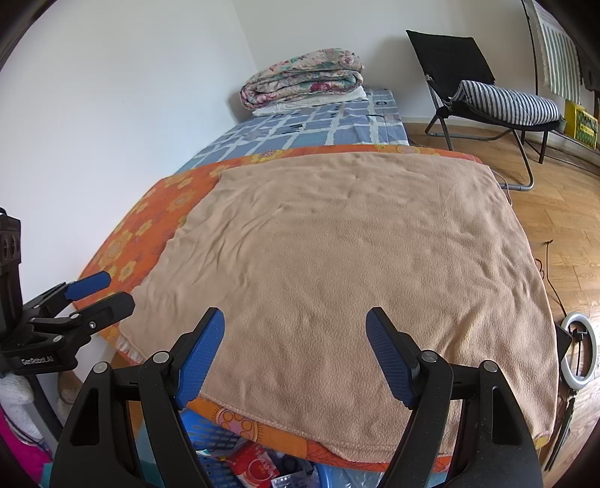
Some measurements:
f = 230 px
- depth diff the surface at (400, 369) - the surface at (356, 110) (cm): -81.8
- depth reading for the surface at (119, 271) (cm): 45.8
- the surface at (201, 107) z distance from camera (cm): 103.5
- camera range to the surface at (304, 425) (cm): 17.2
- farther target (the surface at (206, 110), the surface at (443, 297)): surface at (206, 110)
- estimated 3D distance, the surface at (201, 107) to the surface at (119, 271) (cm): 102.5
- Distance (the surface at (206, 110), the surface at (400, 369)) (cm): 142.0
